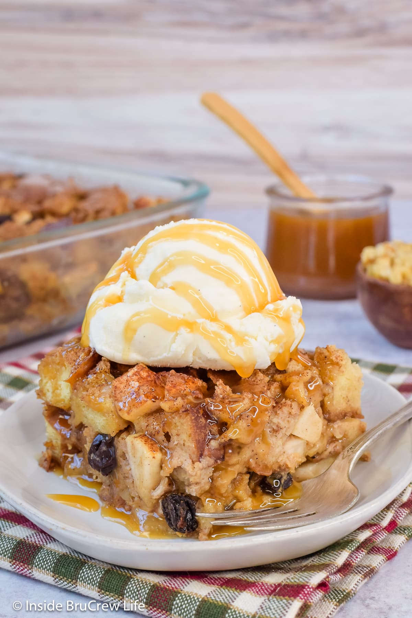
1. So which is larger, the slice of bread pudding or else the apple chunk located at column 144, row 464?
the slice of bread pudding
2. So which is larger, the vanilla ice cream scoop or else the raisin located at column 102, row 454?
the vanilla ice cream scoop
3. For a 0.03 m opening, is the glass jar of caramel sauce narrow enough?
nope
